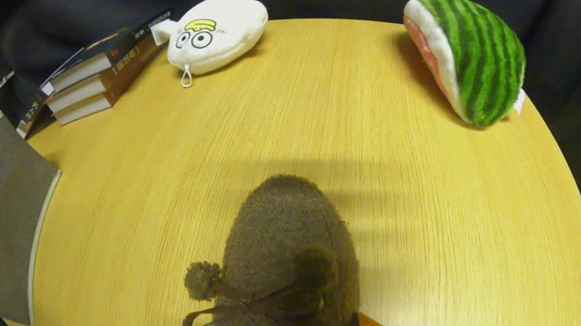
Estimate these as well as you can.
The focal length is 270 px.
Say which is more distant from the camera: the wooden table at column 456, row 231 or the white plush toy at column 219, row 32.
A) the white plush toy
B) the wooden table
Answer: A
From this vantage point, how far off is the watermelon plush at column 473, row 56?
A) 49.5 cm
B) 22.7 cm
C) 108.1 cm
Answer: B
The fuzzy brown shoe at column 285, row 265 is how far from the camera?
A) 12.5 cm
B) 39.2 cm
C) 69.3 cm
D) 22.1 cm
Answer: A
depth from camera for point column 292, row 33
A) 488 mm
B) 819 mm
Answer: A
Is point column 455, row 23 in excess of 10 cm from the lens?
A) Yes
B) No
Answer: A
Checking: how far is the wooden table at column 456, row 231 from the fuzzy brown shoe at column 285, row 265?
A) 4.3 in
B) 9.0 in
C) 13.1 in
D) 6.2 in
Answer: D
